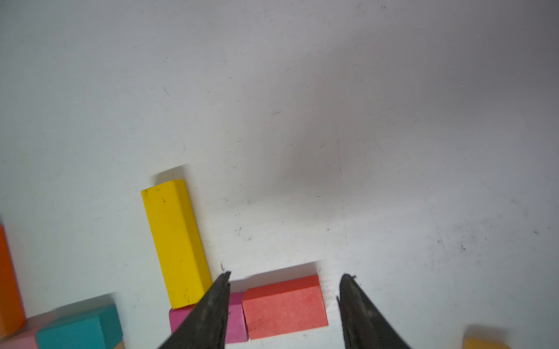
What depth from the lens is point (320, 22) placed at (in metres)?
0.150

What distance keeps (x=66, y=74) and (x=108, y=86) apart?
0.129ft

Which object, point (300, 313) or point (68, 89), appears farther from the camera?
point (68, 89)

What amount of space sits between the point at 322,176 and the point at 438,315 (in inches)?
5.10

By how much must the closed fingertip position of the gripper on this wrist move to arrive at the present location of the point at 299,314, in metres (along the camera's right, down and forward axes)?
(0.010, 0.046, 0.049)

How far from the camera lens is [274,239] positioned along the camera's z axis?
0.156 m

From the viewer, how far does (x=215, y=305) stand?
78mm

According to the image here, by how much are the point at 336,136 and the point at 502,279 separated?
0.155 meters

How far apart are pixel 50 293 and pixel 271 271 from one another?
194 millimetres

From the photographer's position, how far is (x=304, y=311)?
14.3cm

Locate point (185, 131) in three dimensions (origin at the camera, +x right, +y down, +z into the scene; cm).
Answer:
(-7.6, -3.2, 15.9)

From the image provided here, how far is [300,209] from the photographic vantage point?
0.153 metres

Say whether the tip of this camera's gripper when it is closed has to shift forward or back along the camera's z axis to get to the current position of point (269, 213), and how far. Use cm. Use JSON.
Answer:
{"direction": "forward", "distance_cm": 6.1}

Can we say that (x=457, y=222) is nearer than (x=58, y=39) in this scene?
Yes

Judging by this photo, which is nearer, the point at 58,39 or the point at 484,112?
the point at 484,112

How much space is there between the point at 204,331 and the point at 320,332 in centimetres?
12.3

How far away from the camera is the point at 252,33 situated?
15.4cm

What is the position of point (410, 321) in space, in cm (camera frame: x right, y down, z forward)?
(9.9, 10.4, 14.8)

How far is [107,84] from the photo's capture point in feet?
0.534

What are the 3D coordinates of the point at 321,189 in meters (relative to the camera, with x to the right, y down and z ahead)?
(0.033, 0.012, 0.152)

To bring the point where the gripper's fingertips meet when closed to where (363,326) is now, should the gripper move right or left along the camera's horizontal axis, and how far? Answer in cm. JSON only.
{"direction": "right", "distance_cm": 2.6}

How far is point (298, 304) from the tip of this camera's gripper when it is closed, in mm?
63

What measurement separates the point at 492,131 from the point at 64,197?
1.124 feet

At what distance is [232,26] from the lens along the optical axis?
0.155 m

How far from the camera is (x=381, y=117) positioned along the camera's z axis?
0.486 ft
